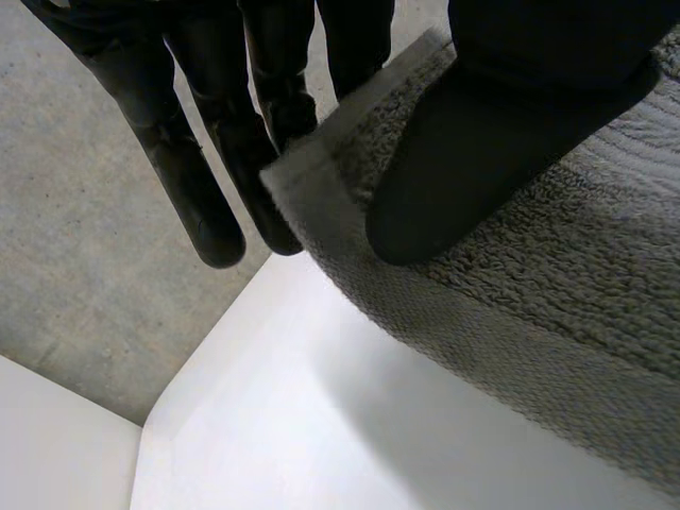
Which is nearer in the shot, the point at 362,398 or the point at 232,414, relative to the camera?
the point at 362,398

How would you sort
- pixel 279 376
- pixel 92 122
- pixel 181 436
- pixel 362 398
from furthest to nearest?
pixel 92 122 > pixel 181 436 > pixel 279 376 > pixel 362 398

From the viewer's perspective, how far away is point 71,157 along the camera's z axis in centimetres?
46.8

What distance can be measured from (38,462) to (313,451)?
303mm

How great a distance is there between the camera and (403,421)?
0.185 m

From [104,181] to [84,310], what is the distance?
15.7 centimetres

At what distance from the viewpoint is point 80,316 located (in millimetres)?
495

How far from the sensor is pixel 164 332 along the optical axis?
0.531m

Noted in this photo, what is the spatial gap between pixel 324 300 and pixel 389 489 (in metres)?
0.178

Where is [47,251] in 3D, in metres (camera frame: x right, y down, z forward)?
(-0.336, -0.008, 0.473)

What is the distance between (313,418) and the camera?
9.41 inches

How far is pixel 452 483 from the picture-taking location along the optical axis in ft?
0.486

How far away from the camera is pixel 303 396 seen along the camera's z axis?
26.2 centimetres

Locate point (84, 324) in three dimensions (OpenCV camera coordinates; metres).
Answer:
(-0.309, 0.080, 0.498)

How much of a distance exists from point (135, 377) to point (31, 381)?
0.357ft

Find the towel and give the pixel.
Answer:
(553, 288)

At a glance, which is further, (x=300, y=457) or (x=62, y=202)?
(x=62, y=202)

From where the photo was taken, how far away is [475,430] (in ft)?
0.506
